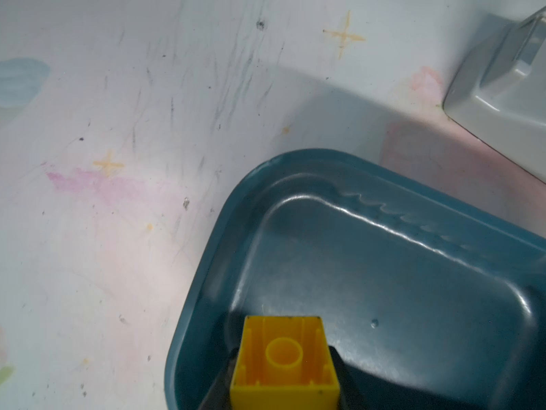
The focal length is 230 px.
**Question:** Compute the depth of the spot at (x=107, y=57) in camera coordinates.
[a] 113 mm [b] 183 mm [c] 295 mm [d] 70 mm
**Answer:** b

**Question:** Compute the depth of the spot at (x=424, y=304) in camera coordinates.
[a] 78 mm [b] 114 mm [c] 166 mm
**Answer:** c

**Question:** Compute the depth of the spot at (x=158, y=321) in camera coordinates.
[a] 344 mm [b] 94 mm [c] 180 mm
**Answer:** c

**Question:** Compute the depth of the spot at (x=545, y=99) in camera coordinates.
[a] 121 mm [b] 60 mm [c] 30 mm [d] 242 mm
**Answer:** a

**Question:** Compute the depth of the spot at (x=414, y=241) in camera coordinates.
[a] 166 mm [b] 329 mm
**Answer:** a

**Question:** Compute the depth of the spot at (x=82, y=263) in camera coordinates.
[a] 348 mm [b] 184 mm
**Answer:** b

